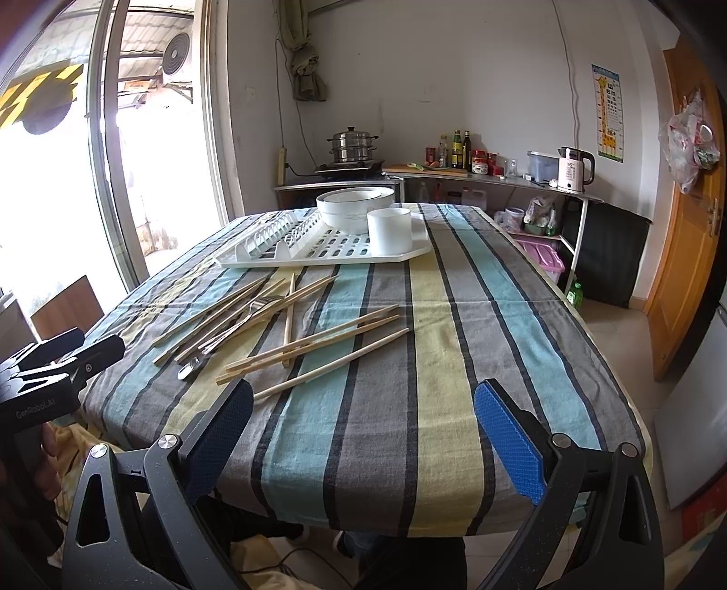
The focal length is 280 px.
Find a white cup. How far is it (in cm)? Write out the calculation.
Location: (390, 226)
Endpoints: (369, 234), (411, 229)
Span in pixels = √((411 − 369)² + (234 − 229)²) = 42 px
True span ≈ 6.4 cm
Depth = focal length × true span / span in pixels = 280 × 6.4 / 42 = 42.7 cm
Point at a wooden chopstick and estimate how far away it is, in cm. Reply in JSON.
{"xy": [263, 363], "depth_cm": 24.1}
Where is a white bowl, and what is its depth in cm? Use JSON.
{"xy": [344, 208], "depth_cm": 47.3}
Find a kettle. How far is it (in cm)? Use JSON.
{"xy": [571, 169], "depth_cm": 95.8}
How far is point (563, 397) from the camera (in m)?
0.181
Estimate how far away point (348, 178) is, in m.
1.407
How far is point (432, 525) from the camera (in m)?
0.137
